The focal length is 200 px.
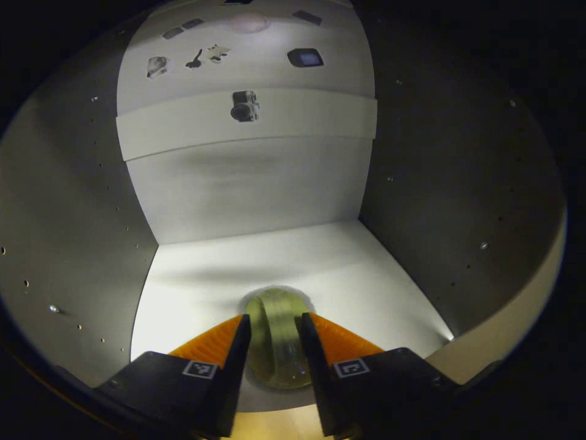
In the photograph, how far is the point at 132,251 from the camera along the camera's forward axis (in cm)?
17.6

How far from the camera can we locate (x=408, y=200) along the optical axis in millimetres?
231

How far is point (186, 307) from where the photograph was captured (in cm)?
18.4

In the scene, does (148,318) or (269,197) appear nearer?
(148,318)

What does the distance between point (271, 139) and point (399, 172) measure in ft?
0.585

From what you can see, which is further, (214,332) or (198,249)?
(198,249)

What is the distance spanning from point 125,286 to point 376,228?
1.213 ft

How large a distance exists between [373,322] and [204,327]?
18.8 cm

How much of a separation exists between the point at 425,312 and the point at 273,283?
208 mm

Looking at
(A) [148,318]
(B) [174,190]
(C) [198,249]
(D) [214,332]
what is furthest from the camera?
(C) [198,249]

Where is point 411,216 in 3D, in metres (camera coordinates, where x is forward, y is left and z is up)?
(0.229, -0.160, 0.007)

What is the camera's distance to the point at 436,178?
175mm

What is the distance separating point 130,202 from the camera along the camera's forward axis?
18.6 centimetres

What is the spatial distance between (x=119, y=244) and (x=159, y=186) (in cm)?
10.3

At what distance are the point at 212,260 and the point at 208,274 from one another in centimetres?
2.8

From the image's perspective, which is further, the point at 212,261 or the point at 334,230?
the point at 334,230

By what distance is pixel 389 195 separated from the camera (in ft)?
0.872

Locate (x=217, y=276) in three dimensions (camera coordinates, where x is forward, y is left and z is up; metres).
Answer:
(0.232, 0.098, -0.084)

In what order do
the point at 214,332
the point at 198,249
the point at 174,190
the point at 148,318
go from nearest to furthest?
the point at 214,332
the point at 148,318
the point at 174,190
the point at 198,249

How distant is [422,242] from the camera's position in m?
0.212

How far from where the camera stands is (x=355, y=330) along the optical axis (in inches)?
6.79

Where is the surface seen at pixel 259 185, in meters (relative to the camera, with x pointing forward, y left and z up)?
(0.253, 0.044, 0.052)

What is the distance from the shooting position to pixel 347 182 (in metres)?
0.287
